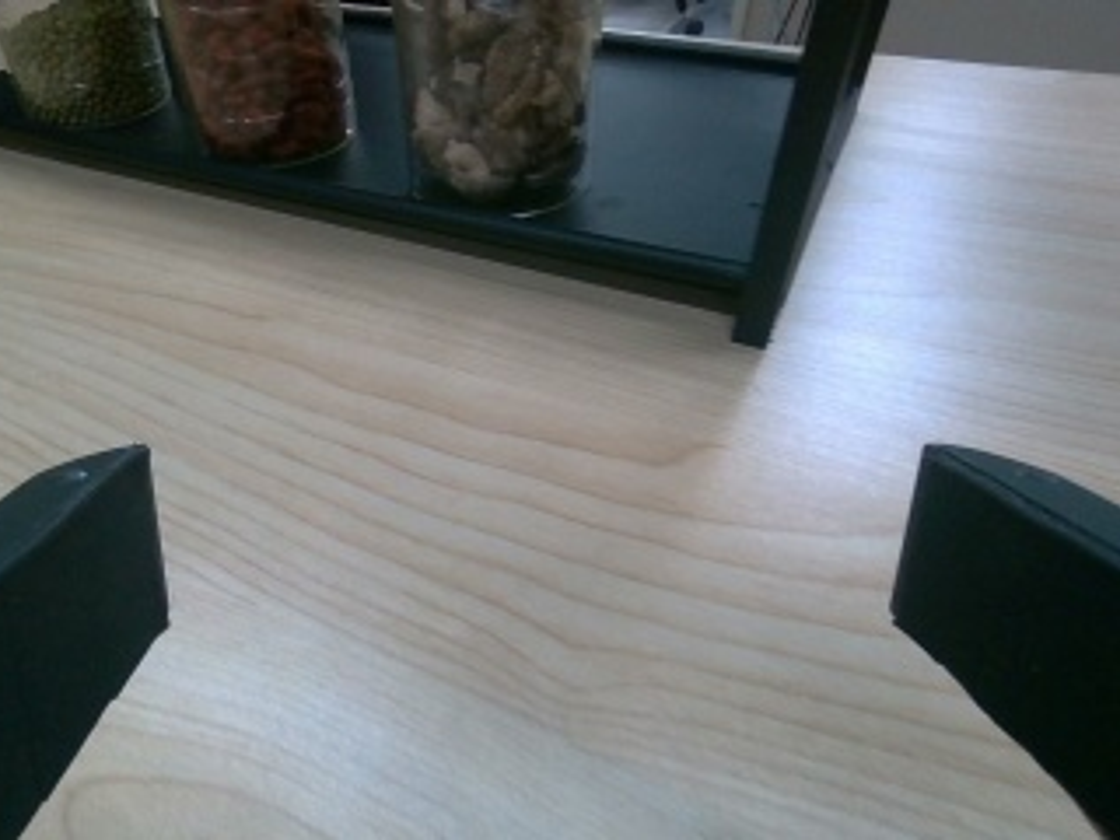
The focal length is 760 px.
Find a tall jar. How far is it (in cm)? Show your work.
Pixel: (495, 54)
Opposite edges: (404, 106), (586, 106)
Apparent size = 586 - 404 = 182 px
Physical size ≈ 5.9 cm
Depth = focal length · physical size / apparent size = 760 · 5.9 / 182 = 24.6 cm
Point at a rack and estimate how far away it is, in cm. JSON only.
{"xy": [684, 225], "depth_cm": 24.0}
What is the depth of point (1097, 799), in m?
0.069
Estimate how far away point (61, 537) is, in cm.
7.1
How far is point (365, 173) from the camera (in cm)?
28.0
